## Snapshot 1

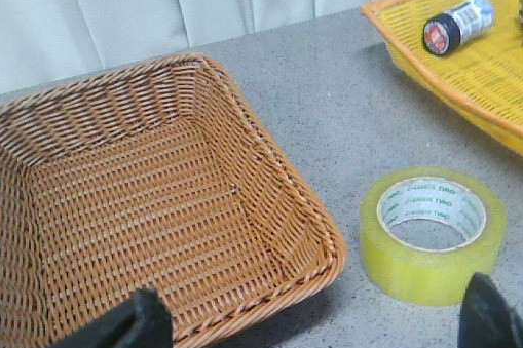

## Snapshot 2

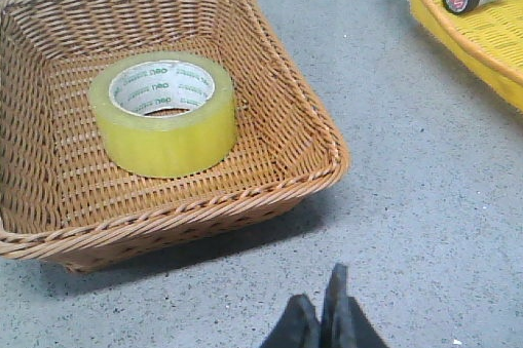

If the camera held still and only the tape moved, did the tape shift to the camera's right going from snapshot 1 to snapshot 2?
No
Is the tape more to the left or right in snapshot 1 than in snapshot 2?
Right
